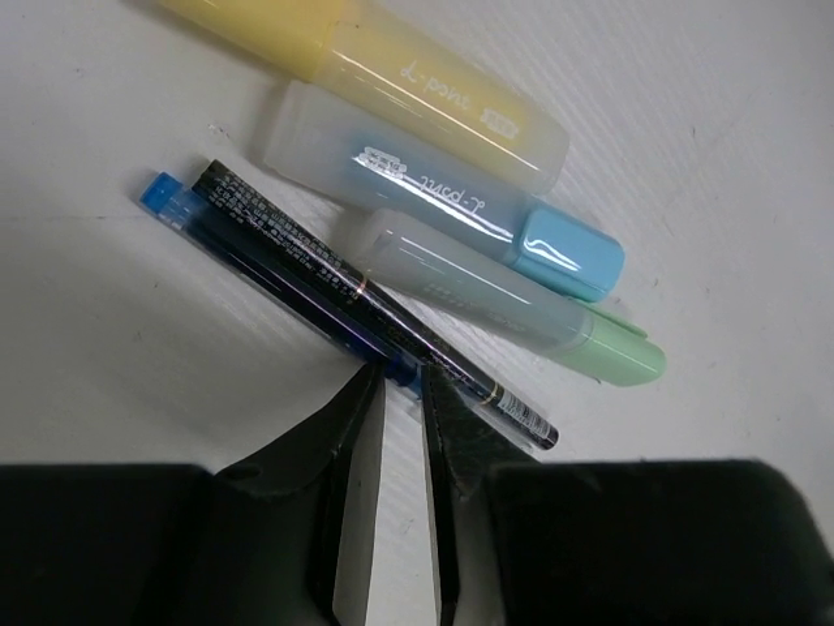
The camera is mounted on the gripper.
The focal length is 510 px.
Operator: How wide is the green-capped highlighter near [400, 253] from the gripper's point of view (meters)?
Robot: Best guess: 0.018 meters.
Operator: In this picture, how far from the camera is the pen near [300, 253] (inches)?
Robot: It's 5.2 inches away.
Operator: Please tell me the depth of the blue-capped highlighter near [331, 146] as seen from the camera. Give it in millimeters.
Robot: It's 125 millimeters away.
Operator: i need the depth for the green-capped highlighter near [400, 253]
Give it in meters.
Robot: 0.132 meters from the camera.
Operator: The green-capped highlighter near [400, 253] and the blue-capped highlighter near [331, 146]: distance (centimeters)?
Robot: Around 3.1 centimeters.
